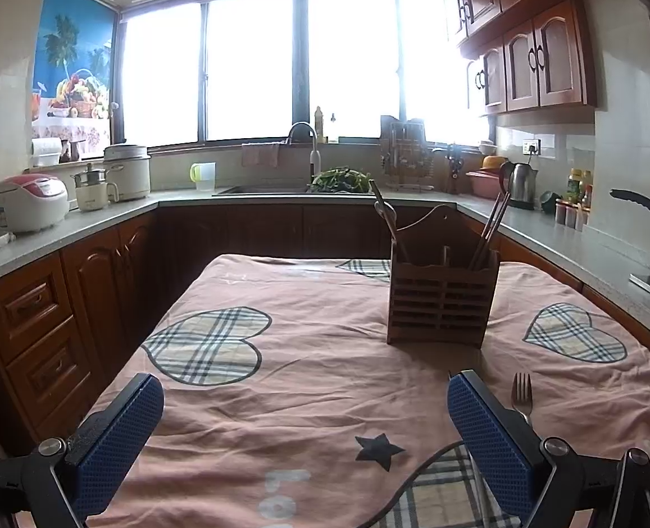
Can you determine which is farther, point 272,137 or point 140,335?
point 272,137

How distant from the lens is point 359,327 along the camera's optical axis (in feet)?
1.64

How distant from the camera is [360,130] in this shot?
6.938ft

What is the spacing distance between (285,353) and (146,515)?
265mm

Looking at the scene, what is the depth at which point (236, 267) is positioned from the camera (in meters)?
0.74

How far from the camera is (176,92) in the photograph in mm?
2040

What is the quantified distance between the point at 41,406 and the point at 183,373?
0.83 m

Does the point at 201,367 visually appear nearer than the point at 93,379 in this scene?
Yes

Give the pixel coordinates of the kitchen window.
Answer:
(308, 63)

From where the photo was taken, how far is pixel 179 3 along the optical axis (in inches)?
70.19

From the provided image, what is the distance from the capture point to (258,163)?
1981mm

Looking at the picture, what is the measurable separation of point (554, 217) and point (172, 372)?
156.3 centimetres

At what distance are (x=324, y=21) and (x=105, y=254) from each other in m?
1.96

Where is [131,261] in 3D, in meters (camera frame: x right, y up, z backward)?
(-0.821, 0.016, -1.317)

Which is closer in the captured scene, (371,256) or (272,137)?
(371,256)

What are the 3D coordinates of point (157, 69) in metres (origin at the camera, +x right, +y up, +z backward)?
(-1.167, 1.401, -1.980)

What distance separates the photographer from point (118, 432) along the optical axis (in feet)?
0.24

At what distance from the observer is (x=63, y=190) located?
1.03m
